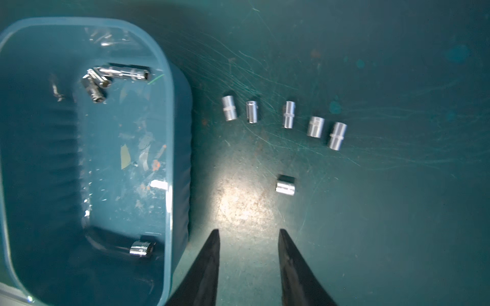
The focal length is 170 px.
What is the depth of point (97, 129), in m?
0.21
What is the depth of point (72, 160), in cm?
20.4
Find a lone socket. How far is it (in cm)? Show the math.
Location: (141, 248)
Edges: (130, 248), (152, 250)
Size in pixels = √((152 − 130)² + (250 − 248)²) = 22 px
Real size ≈ 2.7 cm
Distance = focal length × real size / size in pixels = 170 × 2.7 / 22 = 20.9 cm
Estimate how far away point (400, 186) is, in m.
0.18
